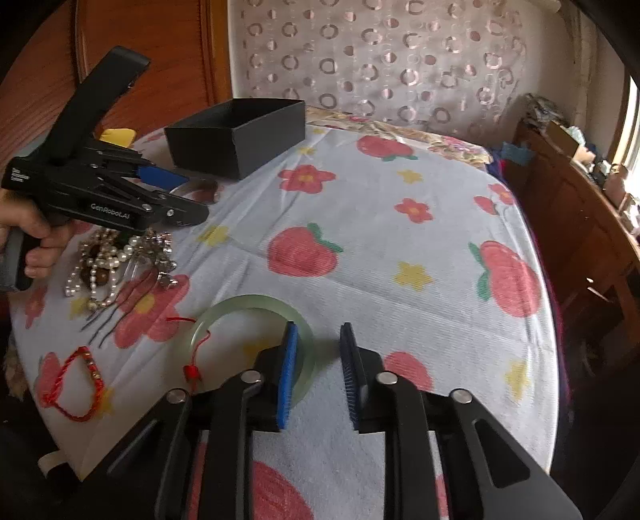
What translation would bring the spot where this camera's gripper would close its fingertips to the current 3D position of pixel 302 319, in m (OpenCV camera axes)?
(-0.011, -0.009, 0.009)

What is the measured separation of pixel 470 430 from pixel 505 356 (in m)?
0.107

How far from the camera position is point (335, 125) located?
1083 millimetres

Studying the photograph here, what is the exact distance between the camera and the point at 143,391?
0.102 meters

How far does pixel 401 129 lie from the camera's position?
1094 mm

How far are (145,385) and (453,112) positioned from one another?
2.209 metres

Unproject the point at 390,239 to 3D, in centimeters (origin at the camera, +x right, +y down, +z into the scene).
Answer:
(5.5, -2.3, 18.1)

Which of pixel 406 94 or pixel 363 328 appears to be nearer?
pixel 363 328

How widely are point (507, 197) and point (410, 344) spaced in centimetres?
27.1

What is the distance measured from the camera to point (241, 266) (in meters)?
0.161

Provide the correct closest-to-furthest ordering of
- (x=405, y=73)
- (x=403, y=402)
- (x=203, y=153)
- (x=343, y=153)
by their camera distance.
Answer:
1. (x=403, y=402)
2. (x=203, y=153)
3. (x=343, y=153)
4. (x=405, y=73)

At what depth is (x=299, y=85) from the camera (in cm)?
166.5

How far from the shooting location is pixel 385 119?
171.9cm

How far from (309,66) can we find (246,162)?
202.6cm

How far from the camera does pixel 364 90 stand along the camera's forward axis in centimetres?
157.4

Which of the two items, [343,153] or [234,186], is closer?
[234,186]

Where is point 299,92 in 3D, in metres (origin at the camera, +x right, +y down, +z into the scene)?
(-0.171, -1.535, 1.716)

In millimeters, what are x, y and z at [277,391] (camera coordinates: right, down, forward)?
(-14, 39, 72)

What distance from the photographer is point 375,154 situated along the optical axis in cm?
27.9

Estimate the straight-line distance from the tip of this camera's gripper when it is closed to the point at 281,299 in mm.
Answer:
34

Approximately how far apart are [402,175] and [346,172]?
0.063 metres

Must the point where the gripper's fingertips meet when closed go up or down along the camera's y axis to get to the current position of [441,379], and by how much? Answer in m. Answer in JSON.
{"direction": "down", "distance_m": 0.024}

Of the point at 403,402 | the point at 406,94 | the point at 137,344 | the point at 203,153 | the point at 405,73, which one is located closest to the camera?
the point at 403,402

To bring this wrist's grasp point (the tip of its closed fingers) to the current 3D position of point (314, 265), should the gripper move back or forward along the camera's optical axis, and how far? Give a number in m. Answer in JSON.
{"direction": "forward", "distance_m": 0.034}

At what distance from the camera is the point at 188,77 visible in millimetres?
803

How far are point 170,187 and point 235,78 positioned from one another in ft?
7.710

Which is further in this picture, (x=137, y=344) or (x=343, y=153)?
(x=343, y=153)
